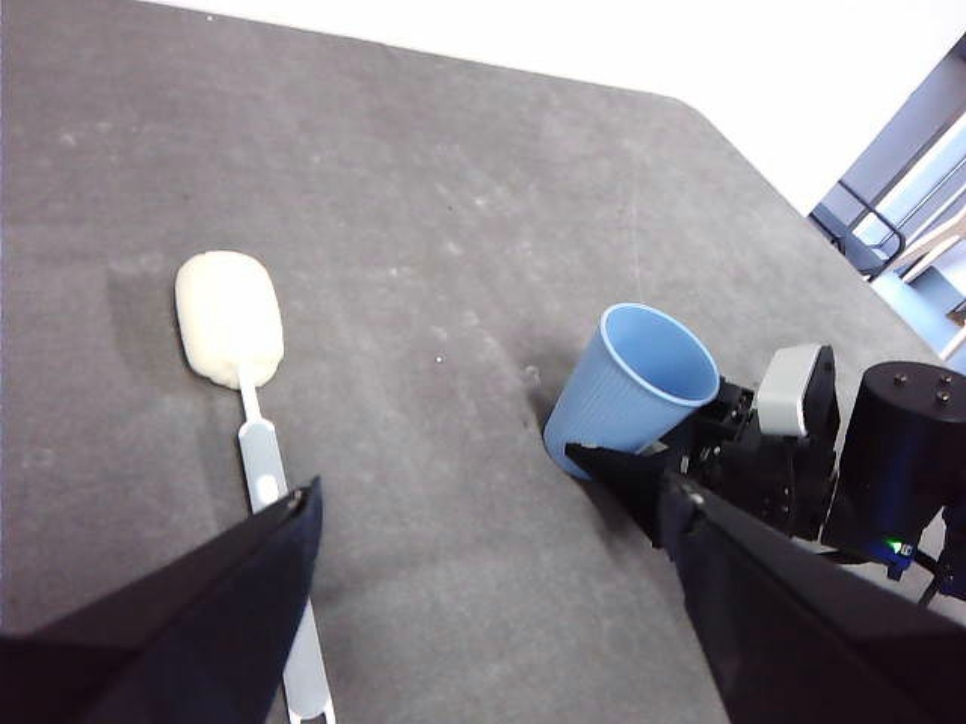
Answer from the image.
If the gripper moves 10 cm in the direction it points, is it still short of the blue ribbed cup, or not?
yes
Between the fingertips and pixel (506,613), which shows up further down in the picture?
pixel (506,613)
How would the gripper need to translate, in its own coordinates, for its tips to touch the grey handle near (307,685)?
8.5 cm left; 17.6 cm down; 12.8 cm forward
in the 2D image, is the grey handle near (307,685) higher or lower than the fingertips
lower
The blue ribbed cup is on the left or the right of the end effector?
right
